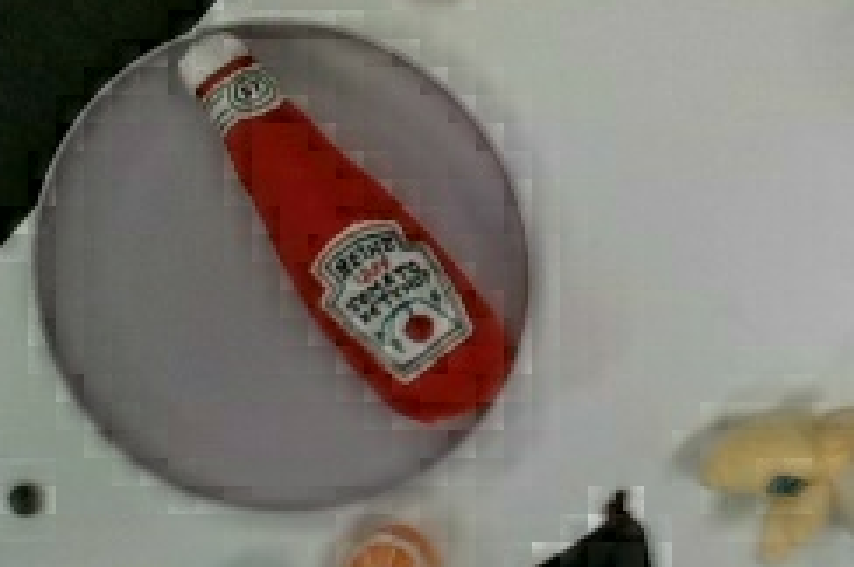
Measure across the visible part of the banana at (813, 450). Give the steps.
Actual size ≈ 6.9 cm
Edge pixels: (809, 400), (821, 529)
Size in pixels = √((821 - 809)² + (529 - 400)²) = 130 px
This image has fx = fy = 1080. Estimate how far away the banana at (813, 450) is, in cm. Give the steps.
Distance from the camera = focal length × actual size / size in pixels = 1080 × 6.9 / 130 = 57.3 cm
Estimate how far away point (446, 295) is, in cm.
51.7
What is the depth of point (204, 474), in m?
0.569
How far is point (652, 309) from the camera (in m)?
0.583
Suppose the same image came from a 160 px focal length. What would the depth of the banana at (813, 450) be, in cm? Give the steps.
Distance from the camera = focal length × actual size / size in pixels = 160 × 6.9 / 130 = 8.5 cm
